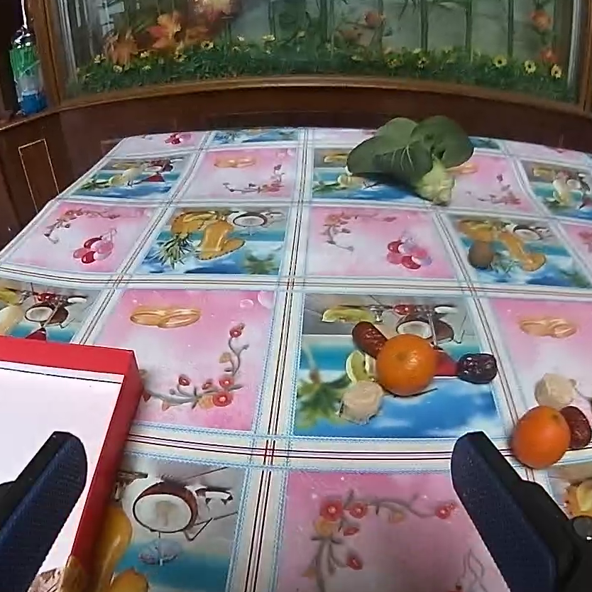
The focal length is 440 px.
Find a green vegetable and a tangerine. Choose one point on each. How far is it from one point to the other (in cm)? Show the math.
Green vegetable: at (406, 152), depth ≈ 42.6 cm
Tangerine: at (406, 360), depth ≈ 22.6 cm
Gap in the image plane ≈ 20.4 cm
Depth gap = 42.6 − 22.6 = 20.0 cm
Distance = √(gap in the image plane² + depth gap²) = √(20.4² + 20.0²) = 28.6 cm
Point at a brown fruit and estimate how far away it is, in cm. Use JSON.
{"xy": [579, 424], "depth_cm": 19.4}
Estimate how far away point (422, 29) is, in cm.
106.1
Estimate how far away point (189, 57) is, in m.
1.148
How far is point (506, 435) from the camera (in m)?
0.211
